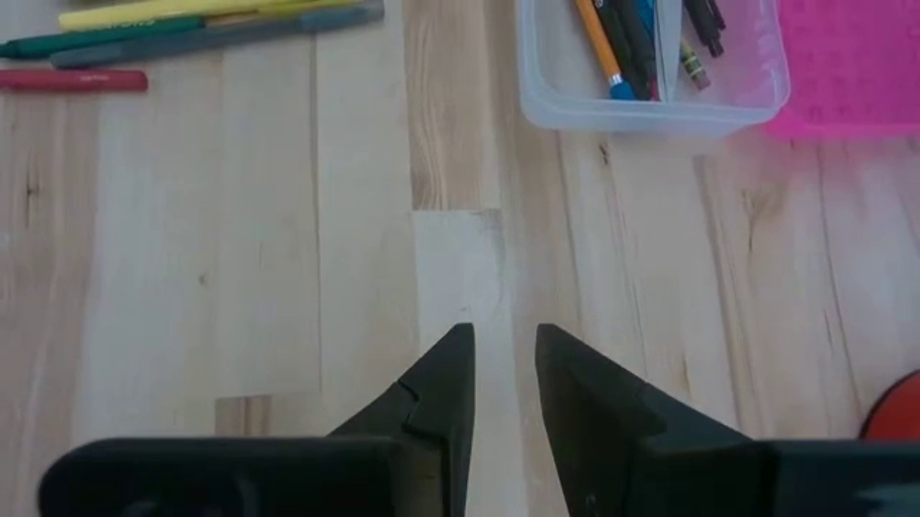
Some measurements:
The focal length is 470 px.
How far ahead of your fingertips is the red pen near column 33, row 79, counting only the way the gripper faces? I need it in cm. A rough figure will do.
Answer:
It's 12 centimeters.
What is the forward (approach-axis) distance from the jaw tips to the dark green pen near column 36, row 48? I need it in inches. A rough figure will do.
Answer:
The dark green pen near column 36, row 48 is 5 inches ahead.
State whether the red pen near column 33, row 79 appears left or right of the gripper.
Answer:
Left, no doubt.
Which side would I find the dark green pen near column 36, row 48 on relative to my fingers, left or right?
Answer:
Left, I think.
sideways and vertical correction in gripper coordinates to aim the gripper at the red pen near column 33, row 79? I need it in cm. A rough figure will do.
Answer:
Go 20 centimeters to the left and 6 centimeters up.
